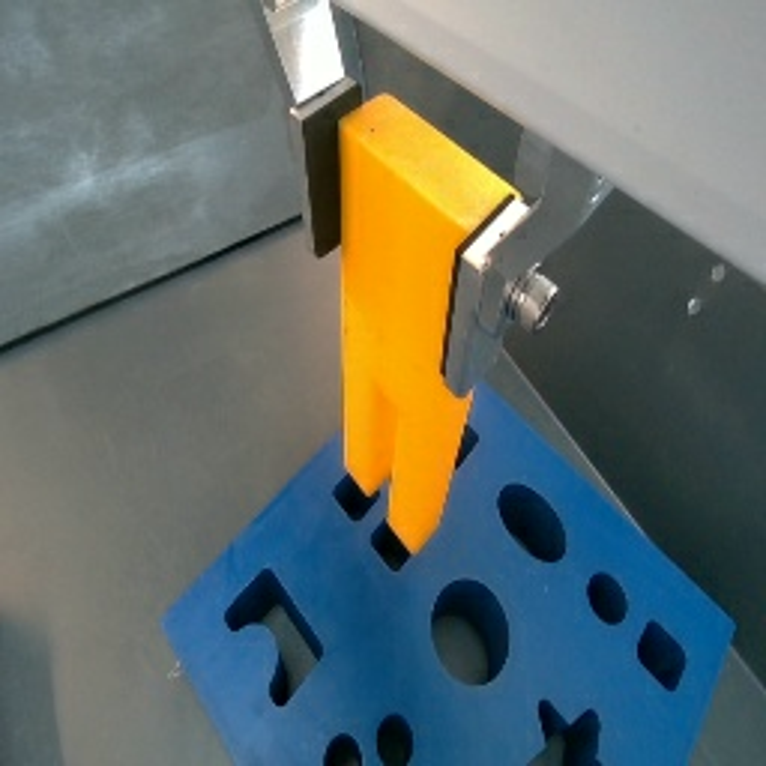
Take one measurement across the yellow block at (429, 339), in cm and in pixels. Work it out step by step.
Physical span ≈ 15.6 cm
Edges: (429, 127), (429, 537)
Span in the image = 537 - 127 = 410 px
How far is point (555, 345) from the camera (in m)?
0.378
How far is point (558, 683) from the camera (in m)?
0.245
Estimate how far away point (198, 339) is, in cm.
40.9
